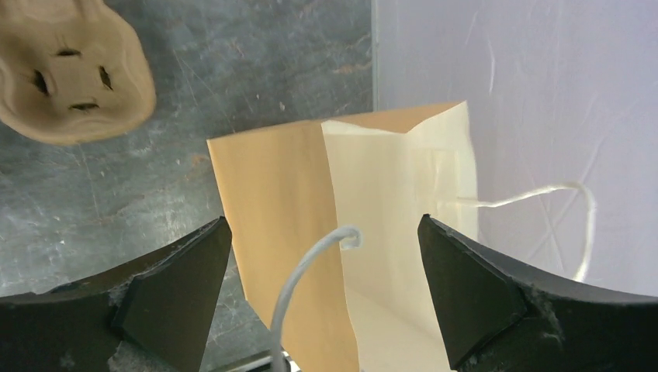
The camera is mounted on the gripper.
Question: Camera distance of the surface at (521, 182), in m?
Answer: I'd say 0.370 m.

Question: Camera distance of the surface at (83, 269), in m?
Answer: I'd say 0.339 m.

Question: Camera distance of the surface at (550, 203), in m?
Answer: I'd say 0.347 m.

Question: Camera distance of the surface at (140, 293), in m?
Answer: I'd say 0.078 m.

Question: Camera distance of the surface at (216, 17), in m?
Answer: I'd say 0.380 m.

Question: Camera distance of the surface at (612, 250), in m?
Answer: I'd say 0.306 m.

Question: Say the depth of the surface at (234, 37). Answer in m.
Answer: 0.393 m.

Question: How far are the surface at (612, 250) and the surface at (83, 269) from each other, in m?
Answer: Approximately 0.514 m.

